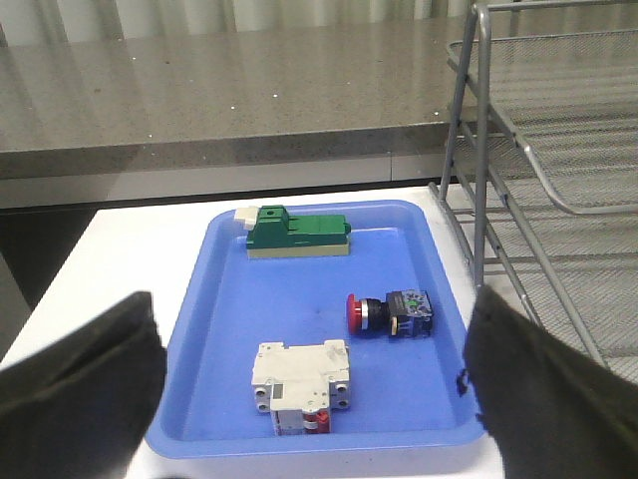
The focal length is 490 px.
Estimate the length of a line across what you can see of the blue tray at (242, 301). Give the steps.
True size ≈ 25.6 cm
Opposite edges: (172, 335), (460, 321)
Size in pixels = sqrt((460 - 172)^2 + (335 - 321)^2) = 288 px
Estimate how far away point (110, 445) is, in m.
0.086
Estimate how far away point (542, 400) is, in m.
0.082
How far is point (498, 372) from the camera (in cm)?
9.7
